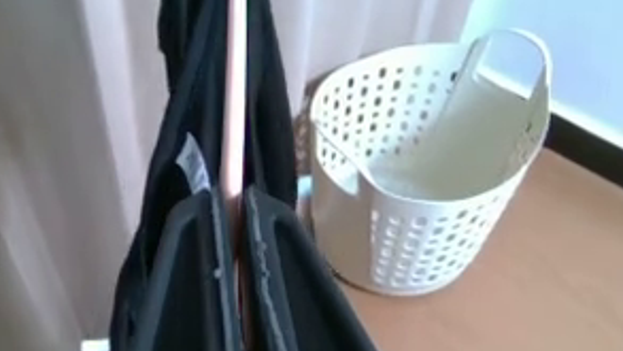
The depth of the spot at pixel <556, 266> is 145 cm.
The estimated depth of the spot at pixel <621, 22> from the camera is 141 cm.
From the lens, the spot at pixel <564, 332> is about 135 cm away.
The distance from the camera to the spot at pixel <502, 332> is 134 cm.
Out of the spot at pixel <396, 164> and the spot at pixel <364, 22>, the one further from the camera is the spot at pixel <396, 164>.
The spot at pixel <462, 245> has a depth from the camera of 126 cm.
